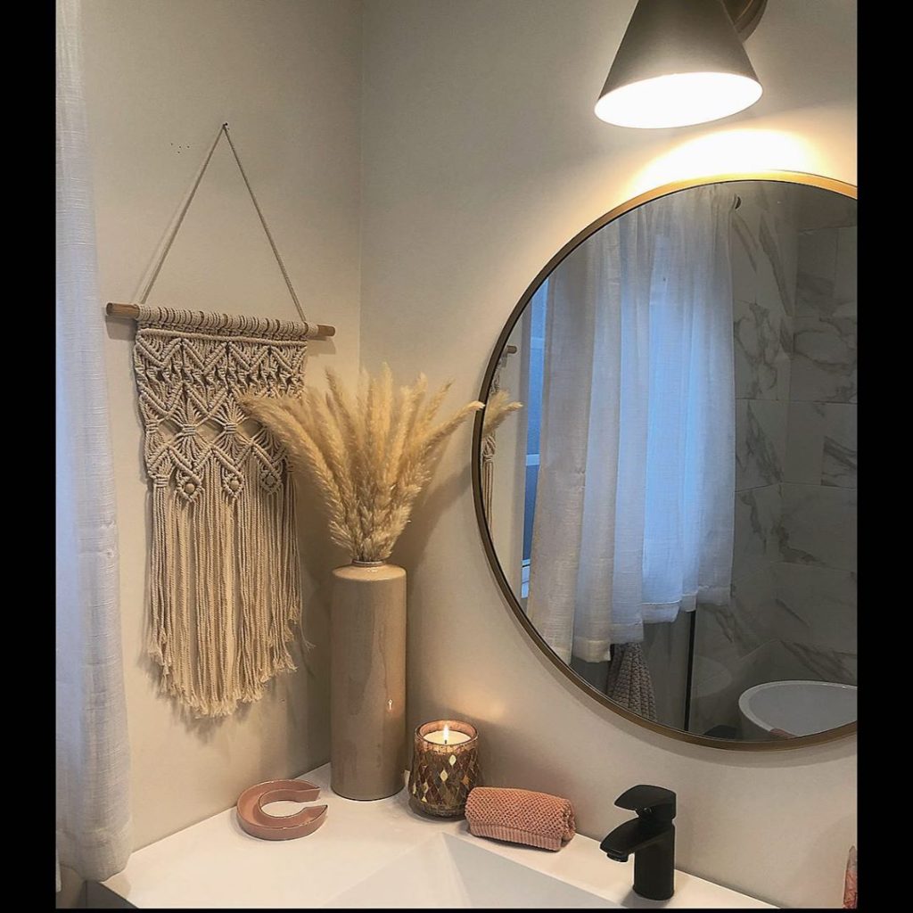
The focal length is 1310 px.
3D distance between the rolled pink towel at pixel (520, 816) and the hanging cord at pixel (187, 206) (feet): 3
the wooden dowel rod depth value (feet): 5
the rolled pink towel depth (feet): 5
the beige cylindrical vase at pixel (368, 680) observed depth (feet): 5
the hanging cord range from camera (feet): 5
